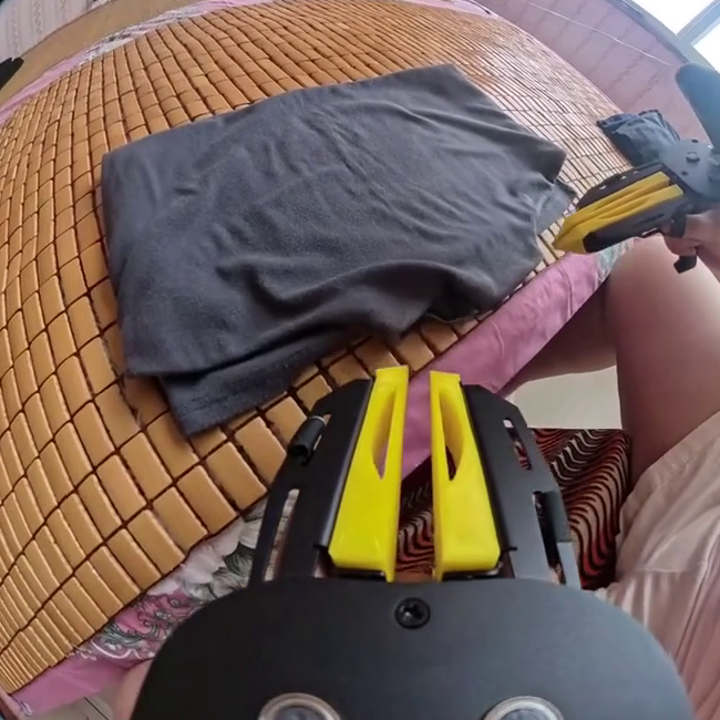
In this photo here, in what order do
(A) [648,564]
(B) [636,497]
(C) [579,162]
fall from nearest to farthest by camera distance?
1. (A) [648,564]
2. (B) [636,497]
3. (C) [579,162]

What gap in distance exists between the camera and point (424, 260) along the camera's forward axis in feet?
0.79

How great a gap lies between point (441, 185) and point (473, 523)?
306 mm

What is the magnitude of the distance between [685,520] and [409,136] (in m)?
0.48

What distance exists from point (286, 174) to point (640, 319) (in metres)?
0.44

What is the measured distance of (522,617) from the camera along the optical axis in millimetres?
38

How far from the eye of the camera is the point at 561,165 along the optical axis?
1.074 ft

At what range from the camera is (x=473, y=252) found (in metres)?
0.26

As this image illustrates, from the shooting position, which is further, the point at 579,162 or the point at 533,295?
the point at 579,162

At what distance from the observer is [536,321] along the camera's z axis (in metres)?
0.27

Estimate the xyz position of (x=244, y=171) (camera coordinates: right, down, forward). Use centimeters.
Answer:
(-11.0, -16.5, 24.4)

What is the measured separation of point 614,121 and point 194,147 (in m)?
0.86

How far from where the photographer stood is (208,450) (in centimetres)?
18.7

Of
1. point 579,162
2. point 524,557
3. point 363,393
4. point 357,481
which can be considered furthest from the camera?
point 579,162

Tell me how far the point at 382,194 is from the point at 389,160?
53mm

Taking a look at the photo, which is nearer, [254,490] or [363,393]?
[363,393]

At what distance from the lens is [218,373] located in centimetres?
19.7

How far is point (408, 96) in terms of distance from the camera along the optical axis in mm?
318

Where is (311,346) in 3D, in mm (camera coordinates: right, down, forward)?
(-33, -9, 212)

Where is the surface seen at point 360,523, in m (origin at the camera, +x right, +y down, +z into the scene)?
(-0.001, 0.038, 0.067)

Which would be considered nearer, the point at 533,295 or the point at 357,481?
the point at 357,481

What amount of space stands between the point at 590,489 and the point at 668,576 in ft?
0.39

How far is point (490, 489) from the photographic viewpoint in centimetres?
6.9
